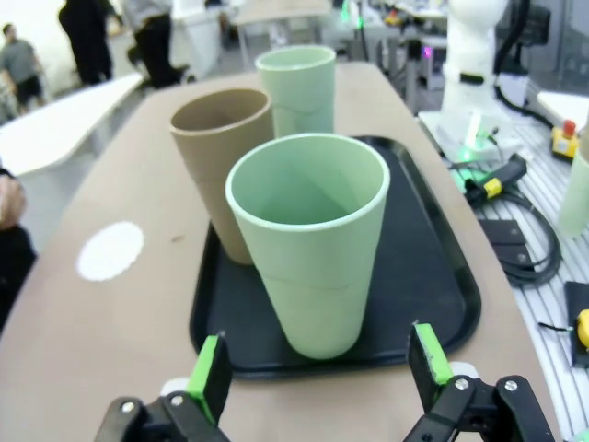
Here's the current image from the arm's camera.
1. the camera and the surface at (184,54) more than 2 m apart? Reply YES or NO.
YES
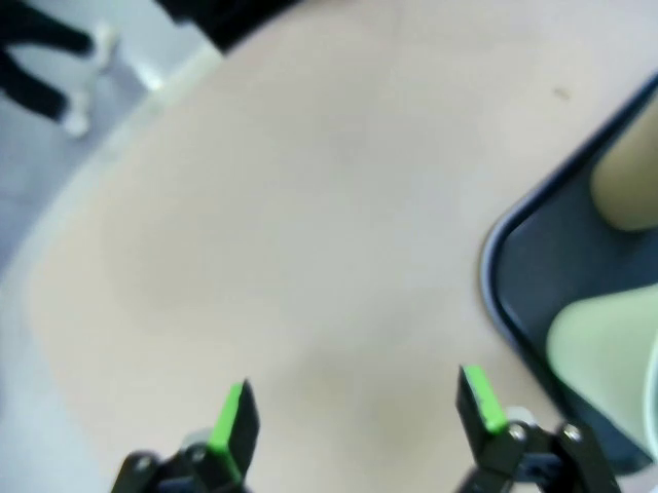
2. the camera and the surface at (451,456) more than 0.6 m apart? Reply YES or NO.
NO
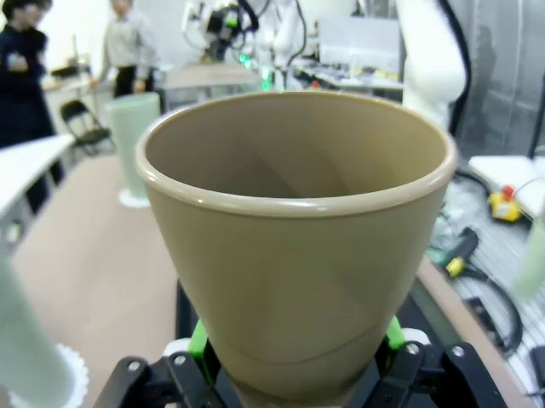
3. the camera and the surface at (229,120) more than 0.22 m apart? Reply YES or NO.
NO
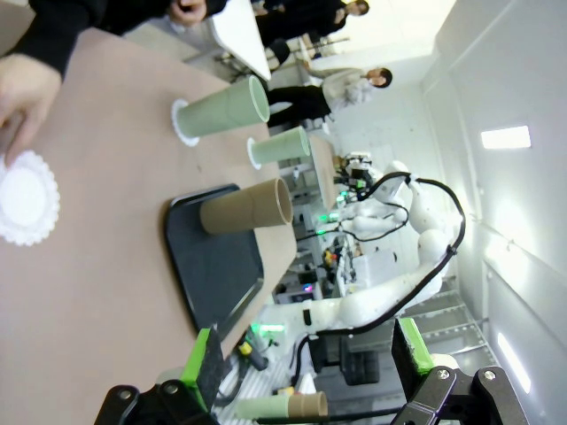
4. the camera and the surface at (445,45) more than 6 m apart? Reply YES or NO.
NO
